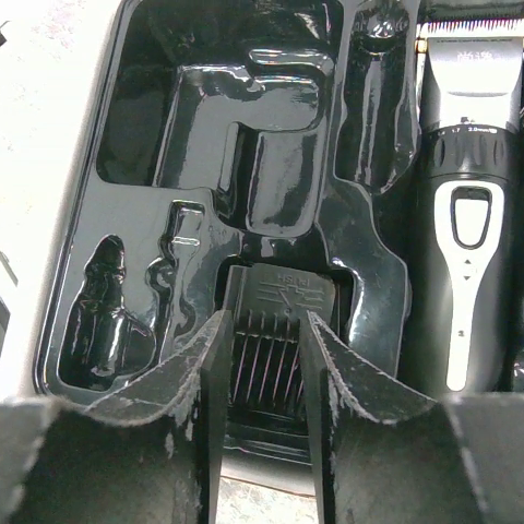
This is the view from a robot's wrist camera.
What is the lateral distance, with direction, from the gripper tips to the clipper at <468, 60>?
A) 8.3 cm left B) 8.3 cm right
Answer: B) 8.3 cm right
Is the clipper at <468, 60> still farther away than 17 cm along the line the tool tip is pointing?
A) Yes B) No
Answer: B) No
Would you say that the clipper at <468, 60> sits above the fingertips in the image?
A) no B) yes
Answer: B) yes
